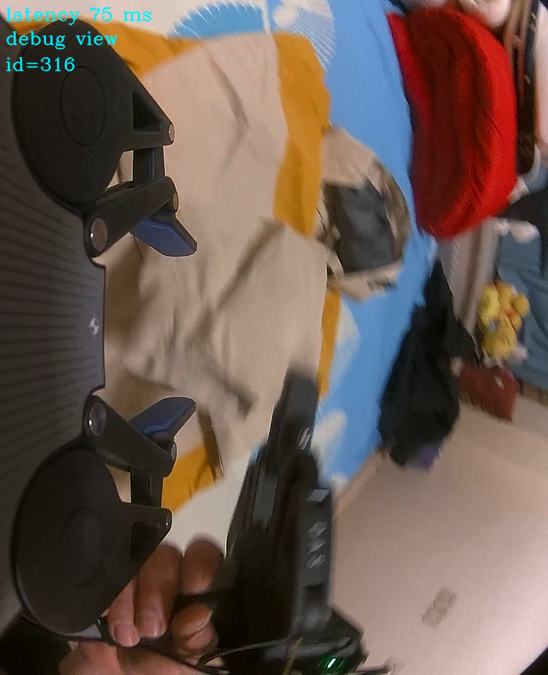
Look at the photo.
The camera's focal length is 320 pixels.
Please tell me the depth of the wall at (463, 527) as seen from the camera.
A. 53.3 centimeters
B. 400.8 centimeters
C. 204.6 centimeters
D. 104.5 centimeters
D.
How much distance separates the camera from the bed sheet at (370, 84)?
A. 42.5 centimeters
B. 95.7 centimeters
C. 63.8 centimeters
A.
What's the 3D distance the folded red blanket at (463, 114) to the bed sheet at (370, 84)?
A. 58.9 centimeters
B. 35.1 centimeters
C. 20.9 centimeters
C.
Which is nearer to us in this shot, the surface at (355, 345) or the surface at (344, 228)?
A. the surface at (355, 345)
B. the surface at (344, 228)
B.
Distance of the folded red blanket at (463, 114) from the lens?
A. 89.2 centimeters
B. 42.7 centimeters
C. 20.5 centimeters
B.
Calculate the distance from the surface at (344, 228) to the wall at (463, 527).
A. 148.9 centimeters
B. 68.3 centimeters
A.
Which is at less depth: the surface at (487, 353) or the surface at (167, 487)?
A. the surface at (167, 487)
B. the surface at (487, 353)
A.
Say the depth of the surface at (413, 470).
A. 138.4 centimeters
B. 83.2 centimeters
A.
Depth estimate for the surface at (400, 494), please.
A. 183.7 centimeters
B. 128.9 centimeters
B.
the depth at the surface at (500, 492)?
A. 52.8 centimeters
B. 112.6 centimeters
B.
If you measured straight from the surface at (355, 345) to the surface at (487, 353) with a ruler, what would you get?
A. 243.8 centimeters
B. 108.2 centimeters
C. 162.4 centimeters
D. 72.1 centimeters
B.
